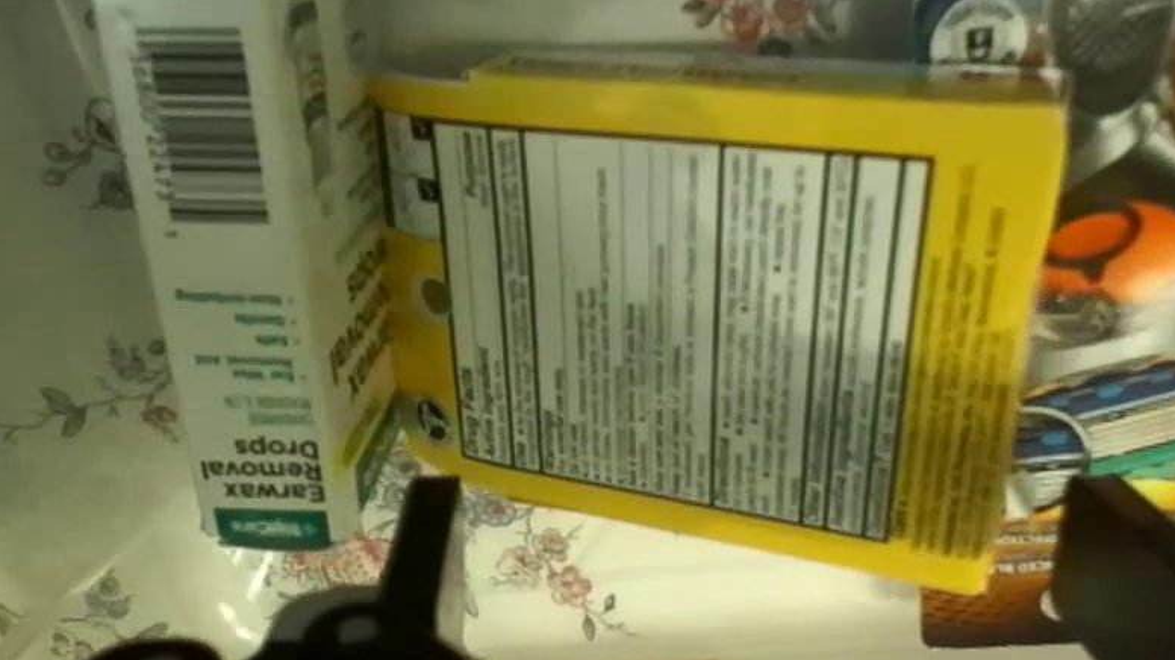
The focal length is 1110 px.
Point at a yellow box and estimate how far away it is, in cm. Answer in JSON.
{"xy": [715, 241], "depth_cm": 16.6}
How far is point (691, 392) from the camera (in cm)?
18.0
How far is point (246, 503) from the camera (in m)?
0.185
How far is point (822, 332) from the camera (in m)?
0.166
